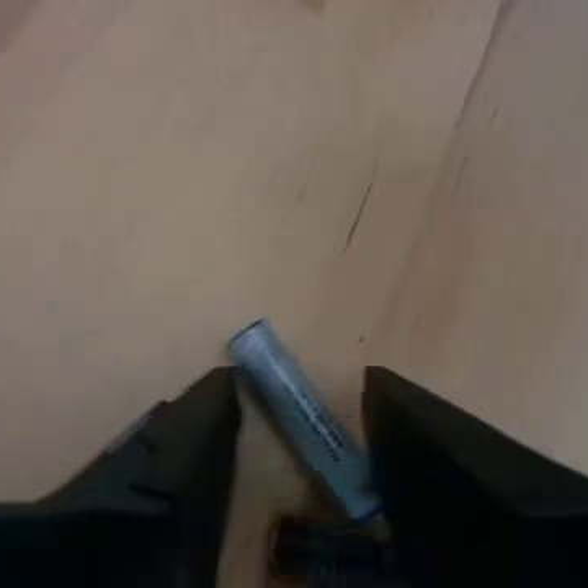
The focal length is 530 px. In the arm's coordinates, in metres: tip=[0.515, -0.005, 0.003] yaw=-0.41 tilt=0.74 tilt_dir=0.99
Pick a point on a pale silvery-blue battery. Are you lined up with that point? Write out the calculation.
Pale silvery-blue battery: pixel (299, 415)
Going straight down, the gripper lands at: (294, 391)
Offset right in the image ≈ -0.003 m
Offset up in the image ≈ -0.008 m
Image right, in the arm's axes = (cos(yaw), sin(yaw)) = (cos(-0.41), sin(-0.41)) = (0.917, -0.399)
Image up, in the arm's axes = (-sin(yaw), cos(yaw)) = (0.399, 0.917)
Move = offset right × image right + offset up × image up = -0.003 × (0.917, -0.399) + (-0.008) × (0.399, 0.917) = (-0.006, -0.006) m
New position = tip + move = (0.515, -0.005) + (-0.006, -0.006) = (0.509, -0.011) m
Distance to move = √((-0.006)² + (-0.006)²) = 0.008 m
Lined up (within 0.02 m)? 0.008 < 0.02, so yes
